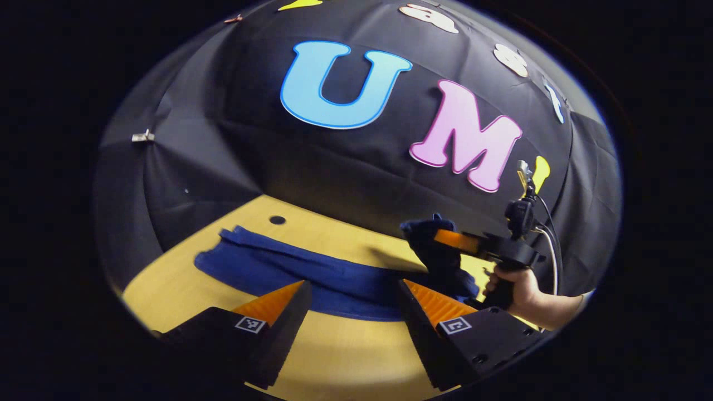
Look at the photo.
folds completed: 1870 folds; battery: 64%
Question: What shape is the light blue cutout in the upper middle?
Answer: The letter U

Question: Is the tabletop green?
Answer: No, the tabletop is yellow.

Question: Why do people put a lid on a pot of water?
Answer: A lid traps heat, so the water boils faster.

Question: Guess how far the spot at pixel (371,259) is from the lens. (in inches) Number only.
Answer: 18.7

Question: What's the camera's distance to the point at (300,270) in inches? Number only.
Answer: 13.8

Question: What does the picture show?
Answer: A gripper's jaws point at dark blue fabric on a yellow table while a hand holds another gripper at the right, with colorful letters on a black cloth backdrop.

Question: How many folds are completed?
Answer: 1870 folds

